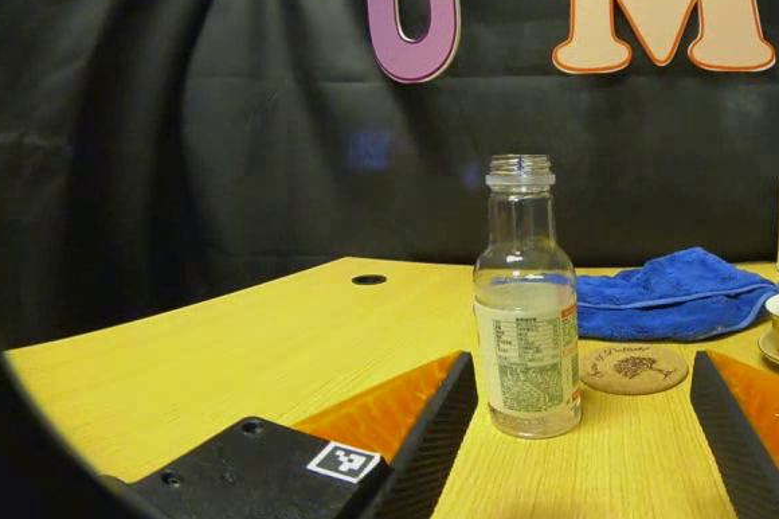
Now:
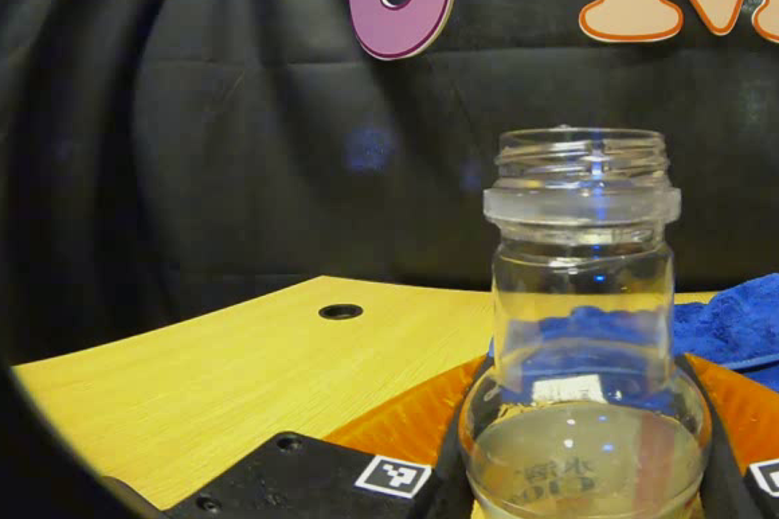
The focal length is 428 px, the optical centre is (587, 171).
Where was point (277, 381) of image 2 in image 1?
[326, 321]
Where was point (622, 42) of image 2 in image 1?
[585, 73]
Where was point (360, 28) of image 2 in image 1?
[381, 57]
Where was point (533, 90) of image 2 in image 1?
[518, 109]
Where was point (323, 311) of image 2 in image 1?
[354, 279]
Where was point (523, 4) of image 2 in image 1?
[511, 41]
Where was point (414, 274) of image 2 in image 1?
[425, 253]
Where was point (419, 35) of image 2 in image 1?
[432, 66]
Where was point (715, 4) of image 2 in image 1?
[658, 41]
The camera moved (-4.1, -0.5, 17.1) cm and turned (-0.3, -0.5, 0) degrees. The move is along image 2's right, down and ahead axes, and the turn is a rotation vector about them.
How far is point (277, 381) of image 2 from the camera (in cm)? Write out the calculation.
Same point in image 1: (326, 321)
Lens distortion: too large to triangulate
Depth ≈ 26.6 cm
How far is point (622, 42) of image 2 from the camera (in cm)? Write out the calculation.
Same point in image 1: (585, 73)
Lens distortion: too large to triangulate
Depth ≈ 52.3 cm
